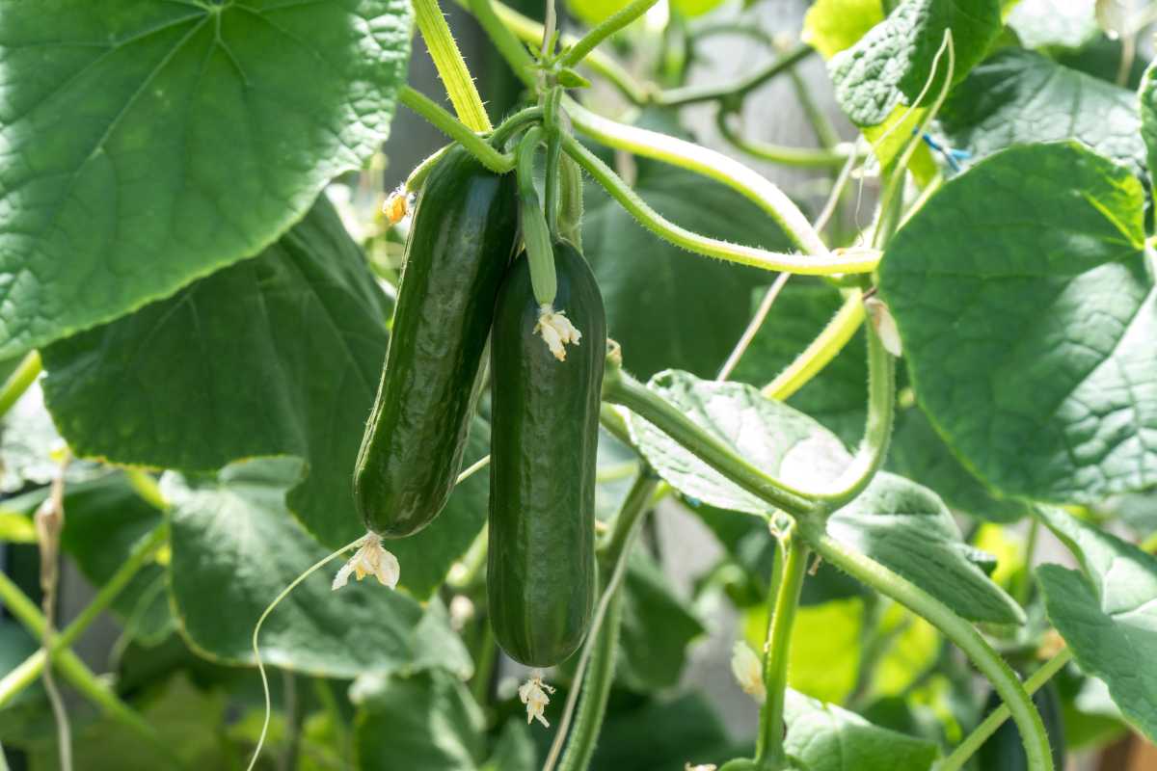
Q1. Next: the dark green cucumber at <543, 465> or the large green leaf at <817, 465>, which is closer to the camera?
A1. The dark green cucumber.

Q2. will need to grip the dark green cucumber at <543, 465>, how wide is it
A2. Approximately 1.3 inches.

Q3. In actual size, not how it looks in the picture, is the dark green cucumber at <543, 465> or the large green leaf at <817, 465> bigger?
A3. The large green leaf.

